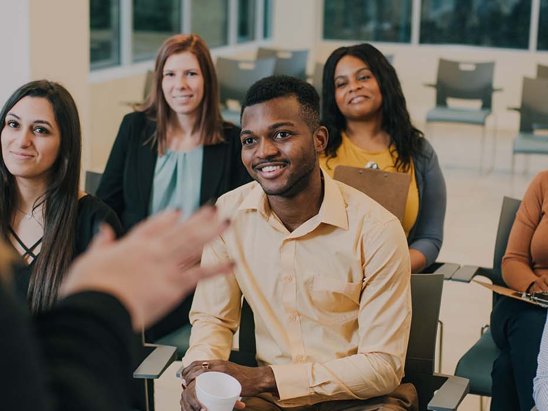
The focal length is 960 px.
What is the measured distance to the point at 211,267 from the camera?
104 cm

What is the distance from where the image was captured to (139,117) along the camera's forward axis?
3623mm

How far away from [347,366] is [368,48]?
5.38 ft

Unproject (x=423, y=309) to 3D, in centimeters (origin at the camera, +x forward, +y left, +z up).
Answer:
(245, -38, -27)

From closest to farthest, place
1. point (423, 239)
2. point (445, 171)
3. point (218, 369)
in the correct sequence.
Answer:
point (218, 369)
point (423, 239)
point (445, 171)

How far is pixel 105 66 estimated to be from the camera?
7825 mm

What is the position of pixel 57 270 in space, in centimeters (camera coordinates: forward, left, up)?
(237, 54, -16)

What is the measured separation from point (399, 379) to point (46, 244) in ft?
3.07

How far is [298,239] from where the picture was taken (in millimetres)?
2352

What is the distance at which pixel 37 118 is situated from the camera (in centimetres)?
257

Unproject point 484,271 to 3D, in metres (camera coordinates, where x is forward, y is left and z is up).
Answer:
(3.28, -0.72, -0.22)

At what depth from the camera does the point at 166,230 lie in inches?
39.1

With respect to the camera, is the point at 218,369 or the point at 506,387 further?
the point at 506,387

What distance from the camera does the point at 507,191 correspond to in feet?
24.1

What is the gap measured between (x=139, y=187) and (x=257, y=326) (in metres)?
1.21

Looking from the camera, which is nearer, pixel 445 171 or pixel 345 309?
pixel 345 309

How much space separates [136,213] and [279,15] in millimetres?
8025

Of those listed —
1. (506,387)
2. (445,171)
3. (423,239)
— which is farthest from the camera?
(445,171)

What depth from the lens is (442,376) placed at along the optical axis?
7.81ft

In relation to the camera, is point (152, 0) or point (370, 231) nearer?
point (370, 231)

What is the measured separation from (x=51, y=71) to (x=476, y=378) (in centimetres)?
323

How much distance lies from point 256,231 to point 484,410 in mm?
1376

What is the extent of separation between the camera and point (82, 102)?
5473mm
